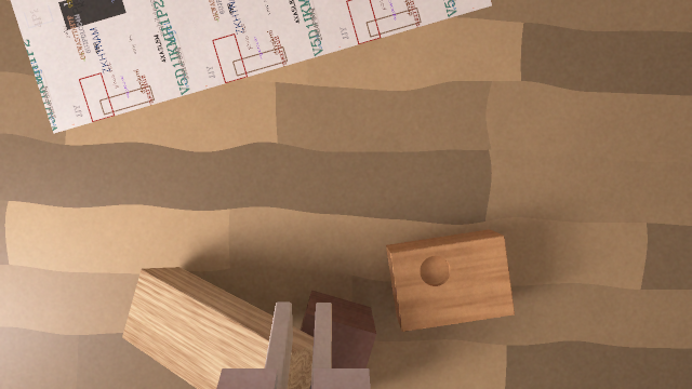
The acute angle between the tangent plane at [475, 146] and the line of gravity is 90 deg.
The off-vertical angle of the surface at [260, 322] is 0 deg.
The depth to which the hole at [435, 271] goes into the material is 0.005 m.
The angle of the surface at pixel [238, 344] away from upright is 59 deg.
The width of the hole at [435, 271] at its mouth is 0.019 m.
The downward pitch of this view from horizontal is 87 deg.
